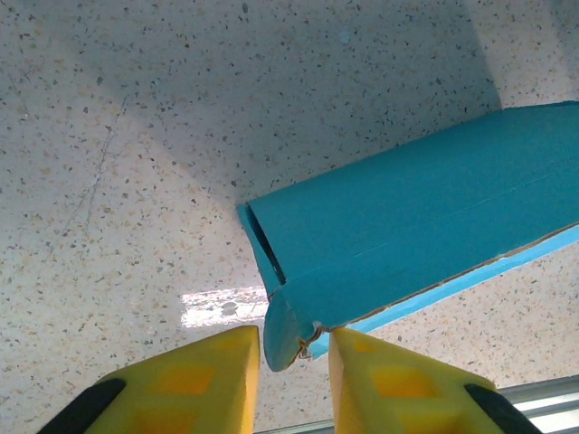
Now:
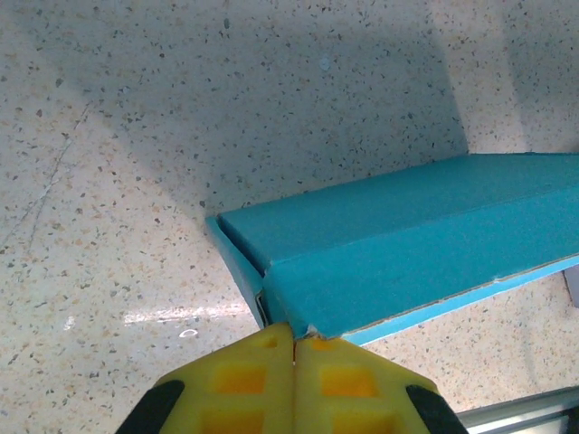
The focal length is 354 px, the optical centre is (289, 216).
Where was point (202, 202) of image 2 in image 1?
[233, 182]
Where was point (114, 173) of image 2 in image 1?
[152, 159]
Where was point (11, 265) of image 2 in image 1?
[73, 245]
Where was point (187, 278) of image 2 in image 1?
[224, 253]
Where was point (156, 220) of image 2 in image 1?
[193, 200]
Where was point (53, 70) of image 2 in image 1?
[94, 70]
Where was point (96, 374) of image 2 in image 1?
[150, 342]
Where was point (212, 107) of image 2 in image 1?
[236, 90]
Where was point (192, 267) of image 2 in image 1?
[228, 243]
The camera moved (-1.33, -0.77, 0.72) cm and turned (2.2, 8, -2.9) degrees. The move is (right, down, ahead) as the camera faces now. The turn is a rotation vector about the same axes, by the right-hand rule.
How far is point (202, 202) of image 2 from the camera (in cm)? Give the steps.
Same point in image 1: (233, 182)
Lens distortion: small
Without the rotation = (233, 182) rotated by (-2.2, -8, 2.9) degrees = (183, 191)
Parallax in x = 183 − 202 = -19 px
Pixels from centre = 183 − 289 = -106 px
Depth = (focal length × move right − pixels from centre × move ahead) ÷ parallax = (354 × (-1.33) − (-106) × 0.72) ÷ (-19) = (-470.82 − (-76.32)) ÷ (-19) = -394.5 ÷ (-19) = 20.8 cm
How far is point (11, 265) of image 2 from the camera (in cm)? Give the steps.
Same point in image 1: (73, 245)
Lens distortion: small
Without the rotation = (73, 245) rotated by (-2.2, -8, 2.9) degrees = (-4, 249)
Parallax in y = 249 − 265 = -16 px
Pixels from centre = 249 − 216 = 33 px
Depth = (focal length × move down − pixels from centre × move ahead) ÷ parallax = (354 × (-0.77) − 33 × 0.72) ÷ (-16) = (-272.58 − 23.76) ÷ (-16) = -296.34 ÷ (-16) = 18.5 cm
